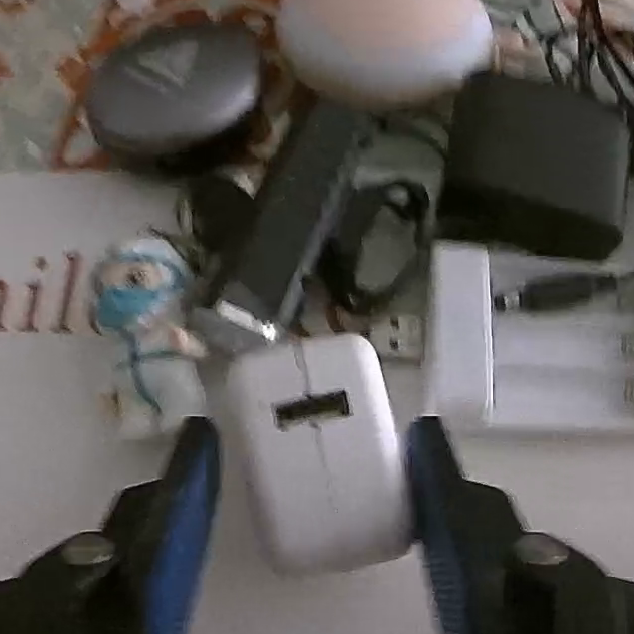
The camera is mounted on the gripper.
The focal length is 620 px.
In real life, the white charger @ (309,405) is about 4.4 cm long.
Edge to edge, the white charger @ (309,405) spans 2.8 cm.
The white charger @ (309,405) is at a depth of 11.3 cm.
The camera is separated from the small figurine @ (142,279) by 14.4 cm.
